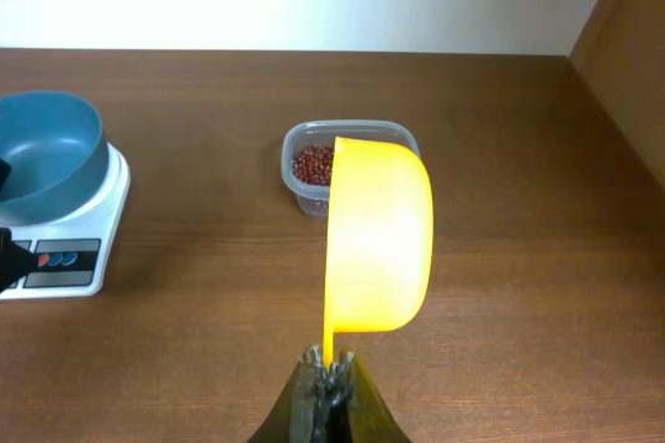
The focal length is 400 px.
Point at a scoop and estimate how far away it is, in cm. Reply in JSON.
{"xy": [381, 219], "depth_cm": 10.3}
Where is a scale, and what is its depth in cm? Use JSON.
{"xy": [69, 241], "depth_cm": 43.6}
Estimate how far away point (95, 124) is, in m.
0.453
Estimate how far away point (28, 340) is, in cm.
39.1
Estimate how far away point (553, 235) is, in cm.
50.3
